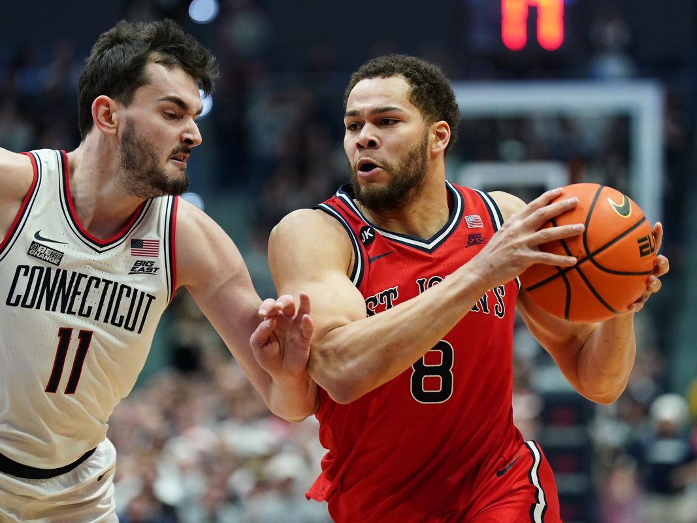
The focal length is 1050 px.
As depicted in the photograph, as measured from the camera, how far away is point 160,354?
1507 centimetres

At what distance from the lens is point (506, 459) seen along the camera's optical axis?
4574mm

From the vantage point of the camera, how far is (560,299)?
4.40 meters

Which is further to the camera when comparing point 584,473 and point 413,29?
point 413,29

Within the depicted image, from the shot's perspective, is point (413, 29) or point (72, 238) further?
point (413, 29)

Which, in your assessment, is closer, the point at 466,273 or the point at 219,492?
the point at 466,273

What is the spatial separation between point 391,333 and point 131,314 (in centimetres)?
120

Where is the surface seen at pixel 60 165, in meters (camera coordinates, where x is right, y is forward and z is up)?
(-1.28, 4.65, 0.42)

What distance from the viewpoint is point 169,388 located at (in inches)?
506

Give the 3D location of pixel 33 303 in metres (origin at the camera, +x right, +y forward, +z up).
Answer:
(-1.32, 4.39, -0.17)

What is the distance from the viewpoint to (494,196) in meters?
5.08

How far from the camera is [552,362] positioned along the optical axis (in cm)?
1364

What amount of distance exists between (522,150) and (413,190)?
1038 centimetres

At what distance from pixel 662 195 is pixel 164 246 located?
1186cm

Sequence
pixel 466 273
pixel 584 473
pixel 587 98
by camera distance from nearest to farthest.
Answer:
pixel 466 273 < pixel 584 473 < pixel 587 98

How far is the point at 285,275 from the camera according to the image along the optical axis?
4.51m

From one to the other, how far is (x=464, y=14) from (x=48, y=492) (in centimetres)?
1170

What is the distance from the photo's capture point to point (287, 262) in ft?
14.7

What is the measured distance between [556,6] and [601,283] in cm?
1125

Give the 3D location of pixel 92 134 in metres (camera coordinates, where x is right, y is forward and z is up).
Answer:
(-1.16, 4.76, 0.57)

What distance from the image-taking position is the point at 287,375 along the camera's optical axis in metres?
4.37

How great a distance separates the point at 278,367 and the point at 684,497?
31.3 feet

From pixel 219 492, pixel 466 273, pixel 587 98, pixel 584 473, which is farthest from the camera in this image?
pixel 587 98
